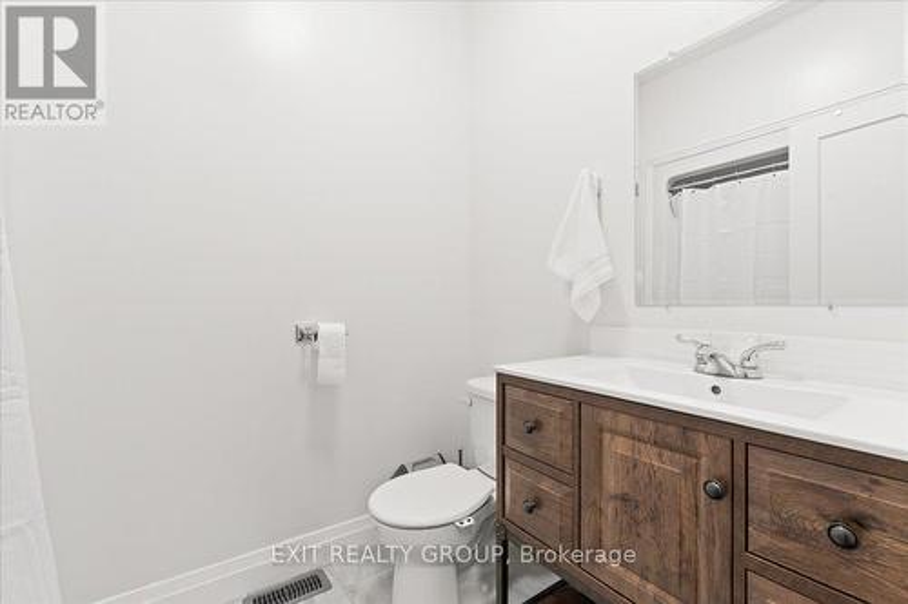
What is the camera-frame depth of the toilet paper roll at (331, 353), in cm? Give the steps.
Edges: (331, 322), (330, 384)
Actual size across the line of sight ≈ 23.7 cm
Apparent size = √((331 − 330)² + (384 − 322)²) = 62 px
Focal length ≈ 430 px
Depth = focal length × actual size / apparent size = 430 × 23.7 / 62 = 164.4 cm
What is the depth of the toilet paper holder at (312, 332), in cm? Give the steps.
Edges: (293, 332), (347, 332)
Actual size across the line of sight ≈ 20.6 cm
Apparent size = 347 − 293 = 54 px
Depth = focal length × actual size / apparent size = 430 × 20.6 / 54 = 164.0 cm
